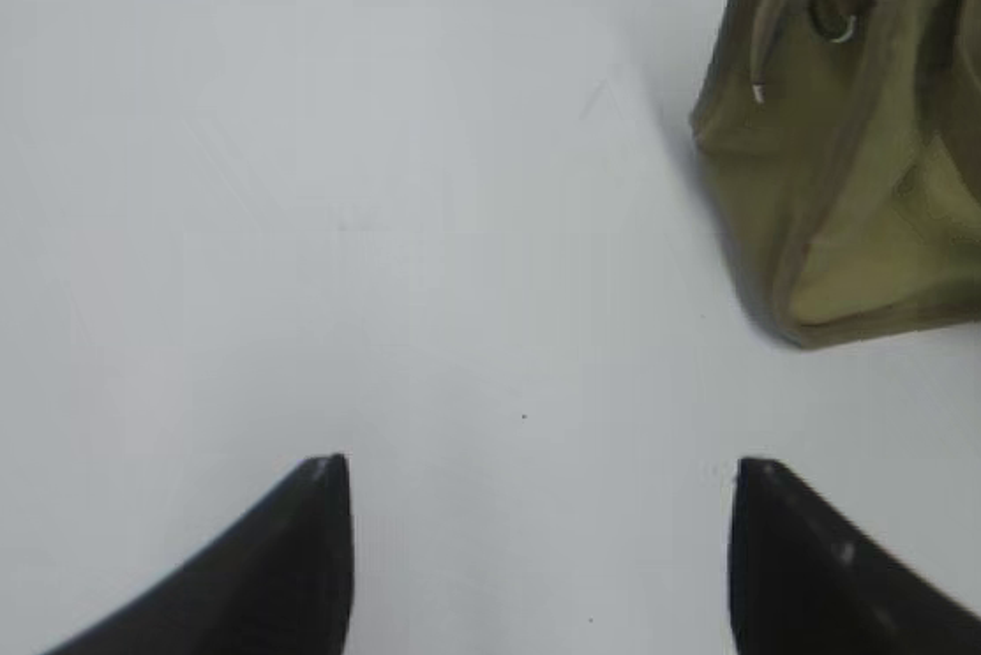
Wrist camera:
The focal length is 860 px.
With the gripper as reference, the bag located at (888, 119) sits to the right.
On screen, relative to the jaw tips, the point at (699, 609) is lower.
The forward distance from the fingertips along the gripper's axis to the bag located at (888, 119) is 236 mm.
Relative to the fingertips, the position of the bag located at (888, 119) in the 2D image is higher.
